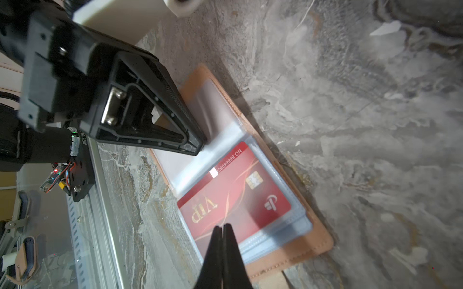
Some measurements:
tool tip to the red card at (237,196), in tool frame 13mm right, 0mm up, 28mm forward
